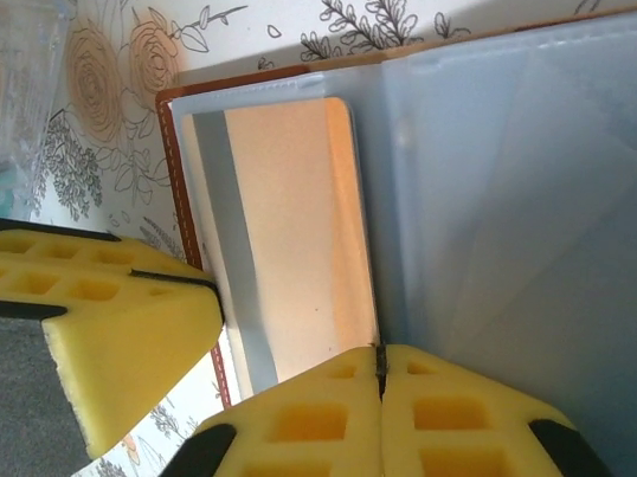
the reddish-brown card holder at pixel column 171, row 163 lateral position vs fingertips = 6.2 cm left
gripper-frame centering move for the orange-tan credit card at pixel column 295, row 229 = 1.9 cm left, then 2.1 cm up
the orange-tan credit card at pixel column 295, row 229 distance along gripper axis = 2.1 cm
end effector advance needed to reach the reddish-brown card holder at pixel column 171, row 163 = 5.9 cm
